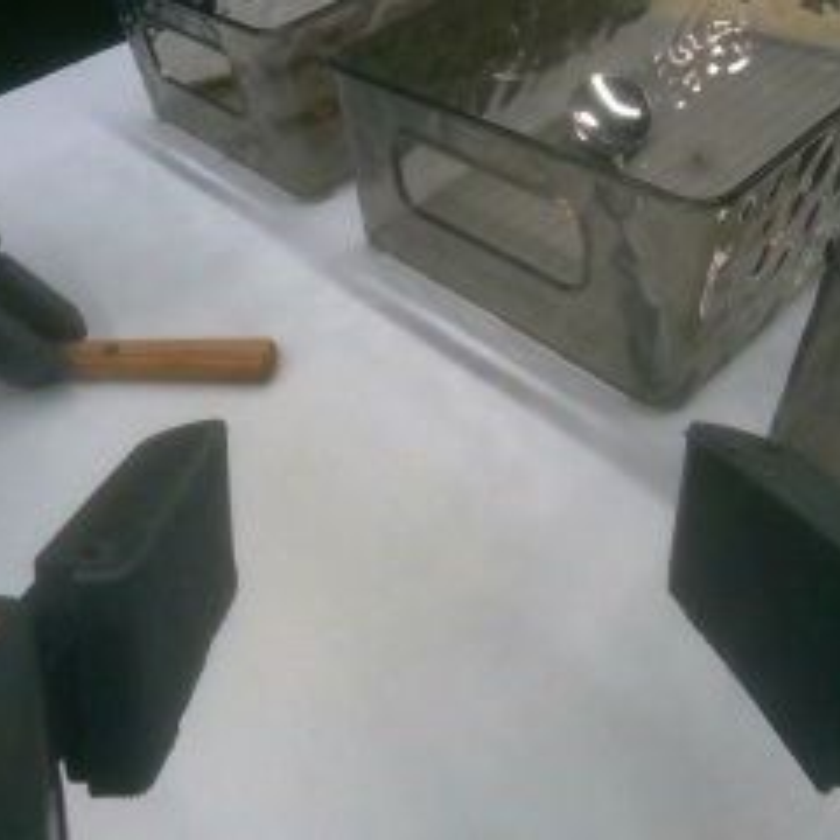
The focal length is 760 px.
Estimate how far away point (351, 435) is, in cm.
25.0
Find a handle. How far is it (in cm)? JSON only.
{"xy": [176, 358], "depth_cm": 27.0}
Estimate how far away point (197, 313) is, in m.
0.303
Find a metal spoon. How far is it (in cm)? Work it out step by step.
Location: (610, 99)
Edge pixels: (582, 85), (639, 142)
Size in the image = √((639 - 582)² + (142 - 85)²) = 81 px
True size ≈ 3.6 cm
Depth = focal length · true size / size in the image = 760 · 3.6 / 81 = 33.8 cm
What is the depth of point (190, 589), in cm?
8.2
